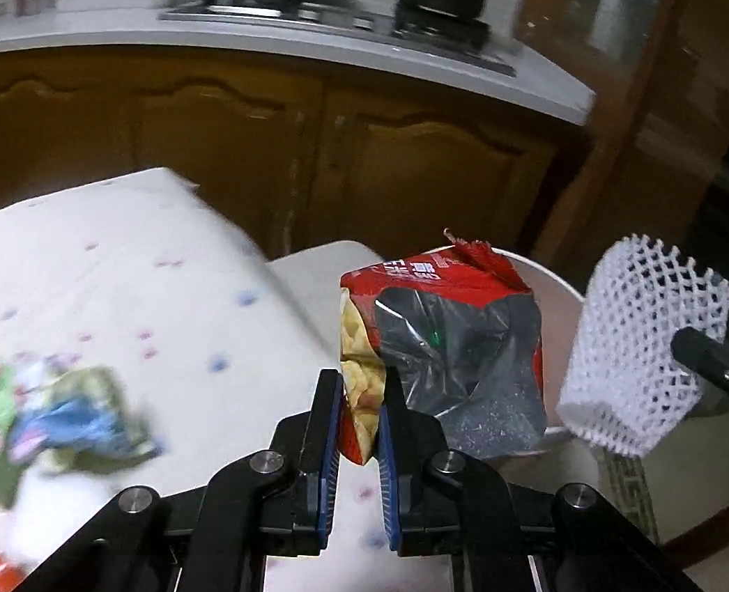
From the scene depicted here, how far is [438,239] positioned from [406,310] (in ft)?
2.664

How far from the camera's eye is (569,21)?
0.836 m

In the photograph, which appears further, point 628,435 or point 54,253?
point 54,253

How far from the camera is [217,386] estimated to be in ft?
0.891

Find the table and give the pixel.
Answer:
[131, 260]

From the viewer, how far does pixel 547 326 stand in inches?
16.50

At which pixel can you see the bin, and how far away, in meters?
[548,293], 0.411 meters

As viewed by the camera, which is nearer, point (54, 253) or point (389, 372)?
point (389, 372)

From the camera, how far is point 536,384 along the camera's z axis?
0.399 ft

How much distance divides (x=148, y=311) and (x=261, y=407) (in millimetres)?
120

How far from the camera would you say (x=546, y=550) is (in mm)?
65

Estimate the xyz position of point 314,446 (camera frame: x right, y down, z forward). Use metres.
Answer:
(-0.010, 0.032, 0.086)

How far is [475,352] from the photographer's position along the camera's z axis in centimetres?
12.1

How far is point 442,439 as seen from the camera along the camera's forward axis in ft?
0.295

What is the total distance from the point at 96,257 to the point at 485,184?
0.713 metres

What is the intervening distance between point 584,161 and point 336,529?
825mm

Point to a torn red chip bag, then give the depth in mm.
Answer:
[442,349], 121 mm

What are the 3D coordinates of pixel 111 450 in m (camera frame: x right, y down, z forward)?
(-0.137, 0.087, 0.196)

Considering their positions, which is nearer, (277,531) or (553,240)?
(277,531)

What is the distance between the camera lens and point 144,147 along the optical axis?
0.768m
